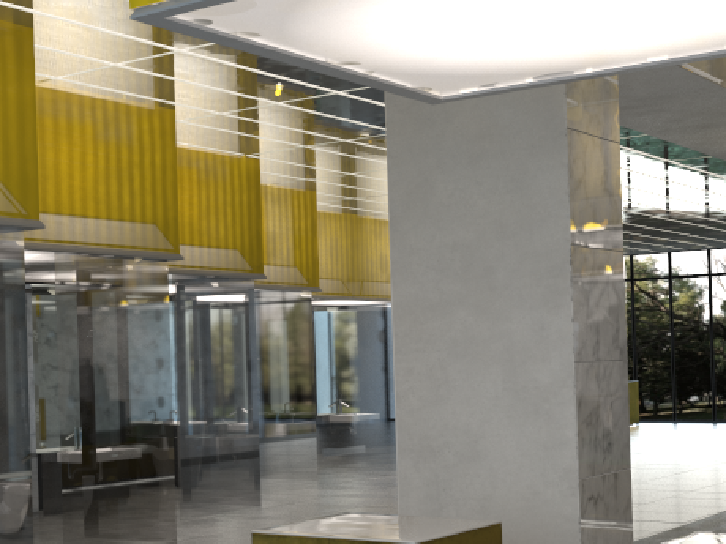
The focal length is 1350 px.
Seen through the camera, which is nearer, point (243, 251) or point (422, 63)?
point (422, 63)

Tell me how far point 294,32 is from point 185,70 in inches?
356

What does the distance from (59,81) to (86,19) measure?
112 inches

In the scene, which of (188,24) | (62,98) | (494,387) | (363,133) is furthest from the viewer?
(363,133)

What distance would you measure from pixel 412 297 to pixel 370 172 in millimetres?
13308

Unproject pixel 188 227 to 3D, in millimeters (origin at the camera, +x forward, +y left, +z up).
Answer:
(21624, 2646, 723)

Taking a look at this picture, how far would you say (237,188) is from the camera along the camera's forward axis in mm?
23010

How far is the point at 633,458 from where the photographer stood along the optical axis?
34569mm

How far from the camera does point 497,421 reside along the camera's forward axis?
12.9 m

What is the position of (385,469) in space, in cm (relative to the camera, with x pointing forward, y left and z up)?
(3149, -47, -438)

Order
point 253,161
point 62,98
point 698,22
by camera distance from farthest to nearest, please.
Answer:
point 253,161, point 62,98, point 698,22

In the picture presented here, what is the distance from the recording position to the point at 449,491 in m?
13.1

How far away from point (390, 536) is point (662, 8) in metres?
4.19

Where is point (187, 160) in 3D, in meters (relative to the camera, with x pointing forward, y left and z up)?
(21.71, 2.68, 1.79)

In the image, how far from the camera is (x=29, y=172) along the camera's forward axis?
1337 centimetres

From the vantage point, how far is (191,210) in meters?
21.7

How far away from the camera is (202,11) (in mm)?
6792

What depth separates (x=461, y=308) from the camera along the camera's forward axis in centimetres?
1311

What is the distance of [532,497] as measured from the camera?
41.8 feet

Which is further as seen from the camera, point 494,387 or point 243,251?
point 243,251

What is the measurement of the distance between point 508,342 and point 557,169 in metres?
1.54

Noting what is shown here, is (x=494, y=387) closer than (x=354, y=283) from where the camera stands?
Yes

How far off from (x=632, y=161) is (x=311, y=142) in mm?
7389
